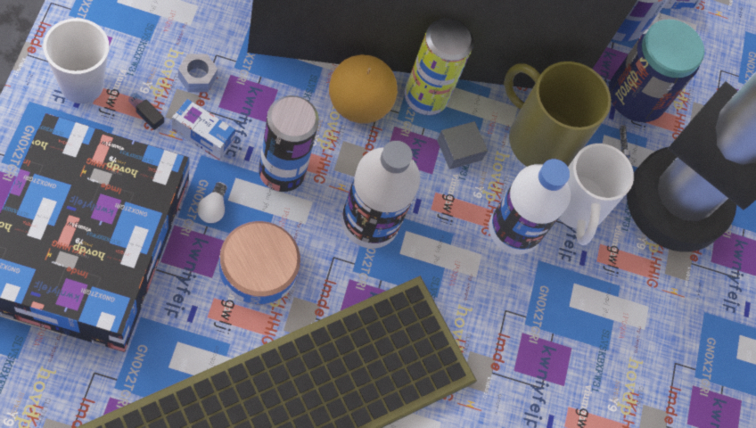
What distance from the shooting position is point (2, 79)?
89.50 inches

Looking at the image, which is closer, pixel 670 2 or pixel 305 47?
pixel 305 47

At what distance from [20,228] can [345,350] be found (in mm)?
353

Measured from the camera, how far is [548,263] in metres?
1.307

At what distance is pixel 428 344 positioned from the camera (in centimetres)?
122.8

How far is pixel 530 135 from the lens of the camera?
1.304 meters

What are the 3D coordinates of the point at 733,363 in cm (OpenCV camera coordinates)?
(39.9, 16.8, 129.6)

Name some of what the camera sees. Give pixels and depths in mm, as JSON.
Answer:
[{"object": "jar", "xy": [656, 70], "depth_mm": 1303}, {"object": "box", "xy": [203, 129], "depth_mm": 1266}]

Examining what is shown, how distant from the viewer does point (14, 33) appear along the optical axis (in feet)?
7.604

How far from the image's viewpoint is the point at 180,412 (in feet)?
3.795

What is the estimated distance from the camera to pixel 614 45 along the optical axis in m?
1.440

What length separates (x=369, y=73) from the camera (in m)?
1.283

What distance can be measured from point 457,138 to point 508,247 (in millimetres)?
139

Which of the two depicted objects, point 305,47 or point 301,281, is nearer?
point 301,281

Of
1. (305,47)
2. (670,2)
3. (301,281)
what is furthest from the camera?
(670,2)

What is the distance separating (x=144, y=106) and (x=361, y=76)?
244 millimetres

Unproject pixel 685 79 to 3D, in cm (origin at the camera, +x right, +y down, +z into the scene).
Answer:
(34.9, -15.3, 131.1)

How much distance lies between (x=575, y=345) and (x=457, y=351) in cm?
13.9
